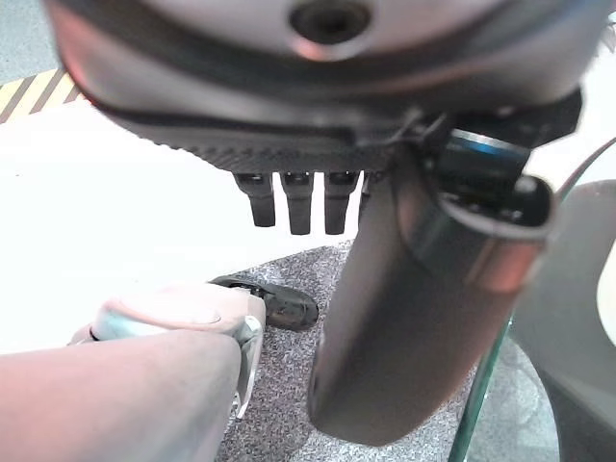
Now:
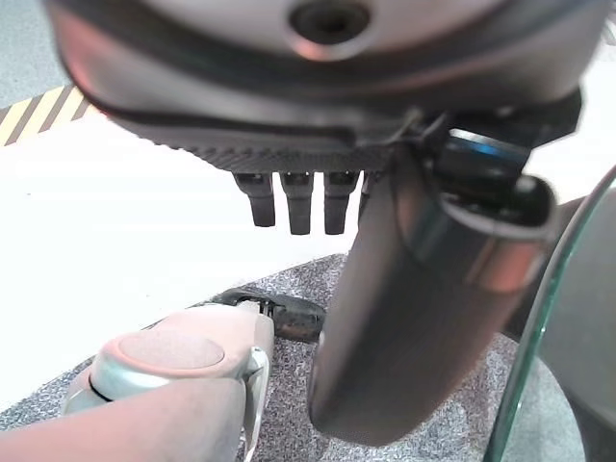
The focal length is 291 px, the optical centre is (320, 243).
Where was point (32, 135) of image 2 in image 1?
[22, 116]
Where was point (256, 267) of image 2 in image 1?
[247, 255]
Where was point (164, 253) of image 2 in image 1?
[154, 239]
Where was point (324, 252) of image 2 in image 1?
[316, 245]
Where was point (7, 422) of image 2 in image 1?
out of view
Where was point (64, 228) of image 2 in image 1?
[53, 211]
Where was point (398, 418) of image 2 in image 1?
on the gripper
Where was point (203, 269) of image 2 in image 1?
[194, 256]
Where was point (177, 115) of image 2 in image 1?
on the gripper
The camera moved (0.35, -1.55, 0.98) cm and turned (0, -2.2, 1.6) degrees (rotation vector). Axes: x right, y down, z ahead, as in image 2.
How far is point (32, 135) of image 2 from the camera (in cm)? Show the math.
Same point in image 1: (22, 116)
Lens distortion: small
With the camera's turn undone = (22, 116) rotated by (0, 2.2, -1.6) degrees = (41, 129)
Shift in x = 41 − 32 = 9 px, too small to triangulate
Estimated depth ≈ 52.6 cm
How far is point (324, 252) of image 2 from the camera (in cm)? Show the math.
Same point in image 1: (316, 245)
Lens distortion: small
With the camera's turn undone = (316, 245) rotated by (0, 2.2, -1.6) degrees = (327, 245)
Shift in y = 245 − 252 = -7 px, too small to triangulate
Estimated depth ≈ 52.2 cm
